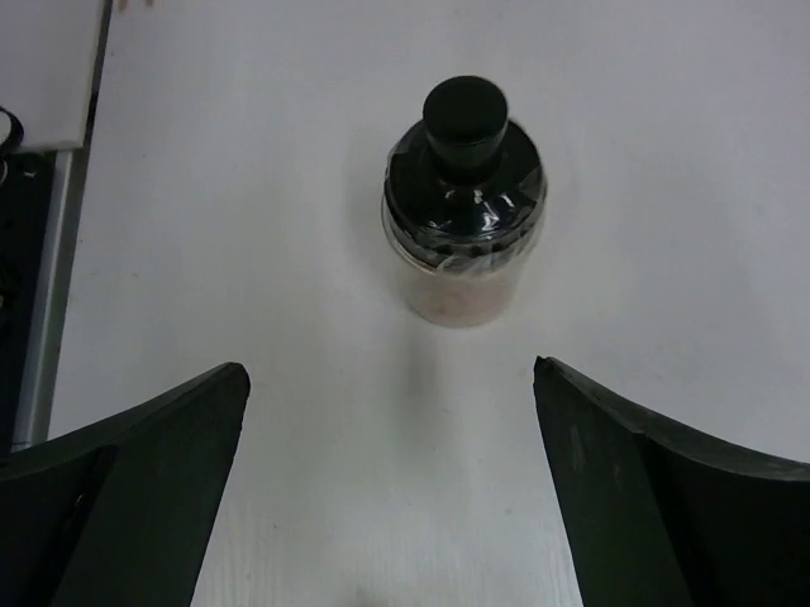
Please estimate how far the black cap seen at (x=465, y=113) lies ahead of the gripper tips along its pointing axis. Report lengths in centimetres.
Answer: 5.2 cm
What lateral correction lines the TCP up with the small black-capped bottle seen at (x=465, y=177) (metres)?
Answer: 0.023 m to the right
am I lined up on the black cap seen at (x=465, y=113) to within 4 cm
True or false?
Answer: false
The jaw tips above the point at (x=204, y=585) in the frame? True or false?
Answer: true
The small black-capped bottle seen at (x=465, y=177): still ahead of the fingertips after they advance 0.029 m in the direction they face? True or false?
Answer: true
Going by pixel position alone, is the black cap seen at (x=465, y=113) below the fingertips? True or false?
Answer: false
